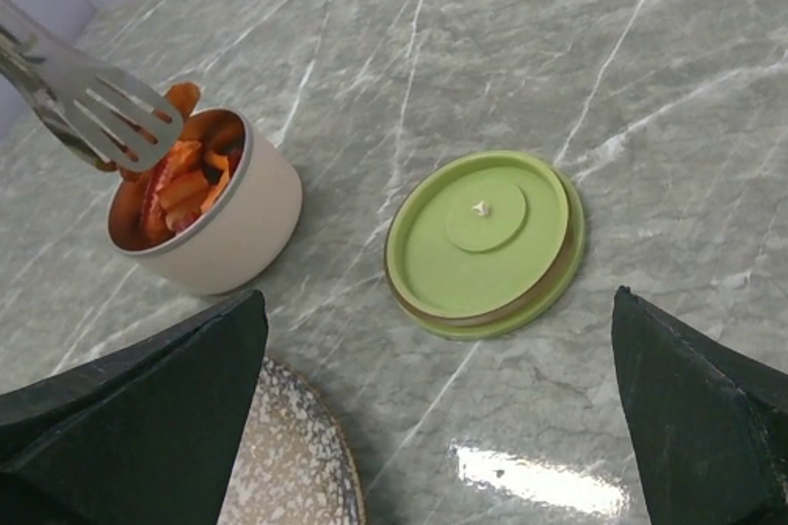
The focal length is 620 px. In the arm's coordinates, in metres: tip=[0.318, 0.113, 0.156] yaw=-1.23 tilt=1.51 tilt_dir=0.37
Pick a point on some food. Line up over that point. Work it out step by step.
Food: pixel (179, 190)
Spot straight below the gripper: (596, 462)
Gap right in the image ≈ -0.244 m
Gap up in the image ≈ 0.191 m
Image right, in the arm's axes = (cos(yaw), sin(yaw)) = (cos(-1.23), sin(-1.23)) = (0.334, -0.942)
Image up, in the arm's axes = (-sin(yaw), cos(yaw)) = (0.942, 0.334)
Move = gap right × image right + gap up × image up = -0.244 × (0.334, -0.942) + 0.191 × (0.942, 0.334) = (0.098, 0.294) m
Goal = tip + move = (0.318, 0.113) + (0.098, 0.294) = (0.416, 0.407) m
Distance to move = √(0.098² + 0.294²) = 0.310 m
Already lined up (within 0.02 m)? 0.310 ≥ 0.02, so no
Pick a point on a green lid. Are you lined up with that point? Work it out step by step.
Green lid: pixel (484, 245)
Spot straight below the gripper: (596, 462)
Gap right in the image ≈ -0.041 m
Gap up in the image ≈ 0.113 m
Image right, in the arm's axes = (cos(yaw), sin(yaw)) = (cos(-1.23), sin(-1.23)) = (0.334, -0.942)
Image up, in the arm's axes = (-sin(yaw), cos(yaw)) = (0.942, 0.334)
Move = gap right × image right + gap up × image up = -0.041 × (0.334, -0.942) + 0.113 × (0.942, 0.334) = (0.093, 0.076) m
Goal = tip + move = (0.318, 0.113) + (0.093, 0.076) = (0.411, 0.189) m
Distance to move = √(0.093² + 0.076²) = 0.120 m
Lined up (within 0.02 m)? 0.120 ≥ 0.02, so no
